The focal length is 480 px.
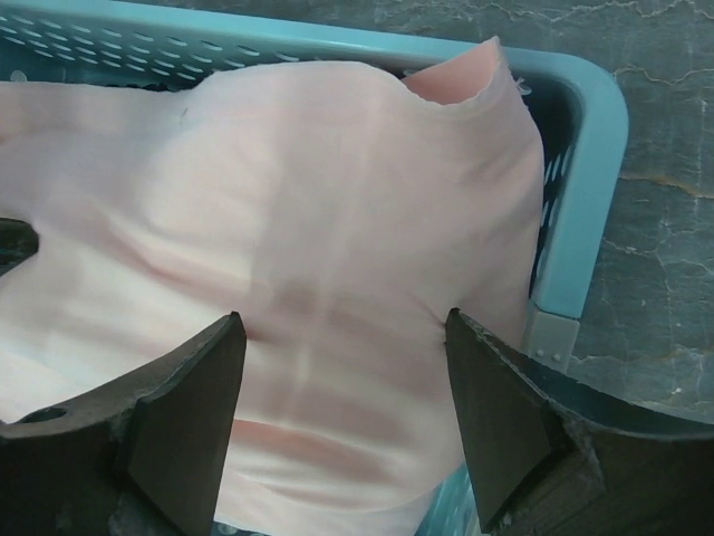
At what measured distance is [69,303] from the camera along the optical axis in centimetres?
17.4

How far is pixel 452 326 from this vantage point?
0.14 meters

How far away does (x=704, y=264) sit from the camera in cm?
18.8

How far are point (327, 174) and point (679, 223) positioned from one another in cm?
14.3

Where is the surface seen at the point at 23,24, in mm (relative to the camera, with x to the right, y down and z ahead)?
(-137, -100, 195)

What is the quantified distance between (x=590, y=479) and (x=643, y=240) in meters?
0.16

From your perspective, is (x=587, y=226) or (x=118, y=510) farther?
(x=587, y=226)

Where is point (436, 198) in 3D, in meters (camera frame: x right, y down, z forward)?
(0.023, -0.020, 0.140)

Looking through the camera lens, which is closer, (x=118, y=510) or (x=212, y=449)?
(x=118, y=510)

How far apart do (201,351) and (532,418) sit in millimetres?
71

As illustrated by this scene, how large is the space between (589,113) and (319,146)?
0.07m

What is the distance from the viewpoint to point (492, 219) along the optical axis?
0.453ft

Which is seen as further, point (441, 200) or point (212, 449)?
point (441, 200)

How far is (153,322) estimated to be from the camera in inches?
6.52

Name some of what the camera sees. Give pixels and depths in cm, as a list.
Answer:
- pale pink bra (214, 178): 15.6 cm

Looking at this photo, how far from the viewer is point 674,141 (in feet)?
0.62

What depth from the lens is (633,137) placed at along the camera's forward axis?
0.632ft

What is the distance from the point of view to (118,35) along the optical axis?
0.588 ft
